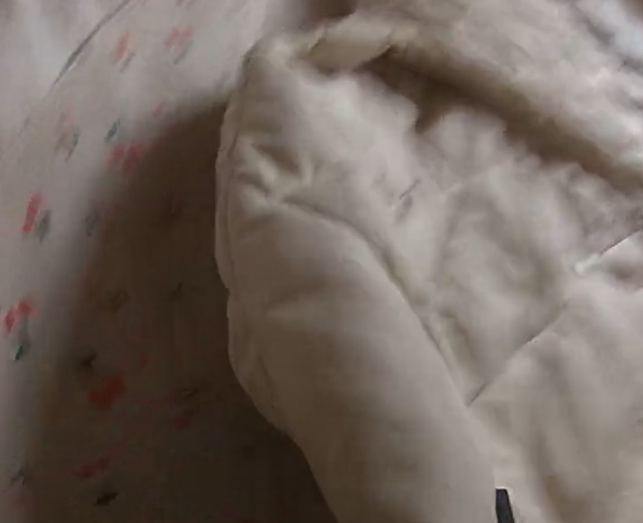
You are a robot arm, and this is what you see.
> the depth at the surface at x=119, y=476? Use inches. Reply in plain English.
Approximately 5.9 in.
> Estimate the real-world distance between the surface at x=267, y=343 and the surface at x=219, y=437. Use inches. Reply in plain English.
The distance is about 3.1 in.
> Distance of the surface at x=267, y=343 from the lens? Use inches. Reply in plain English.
About 4.3 in from the camera.
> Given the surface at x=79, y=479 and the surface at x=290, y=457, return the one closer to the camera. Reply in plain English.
the surface at x=79, y=479
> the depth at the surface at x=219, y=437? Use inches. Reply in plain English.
I'd say 6.8 in.
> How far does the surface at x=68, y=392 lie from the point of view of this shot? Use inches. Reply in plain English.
The depth is 6.1 in.
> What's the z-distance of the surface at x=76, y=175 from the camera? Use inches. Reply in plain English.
Its depth is about 7.3 in.
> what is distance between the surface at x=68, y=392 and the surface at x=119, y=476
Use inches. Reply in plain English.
roughly 1.2 in
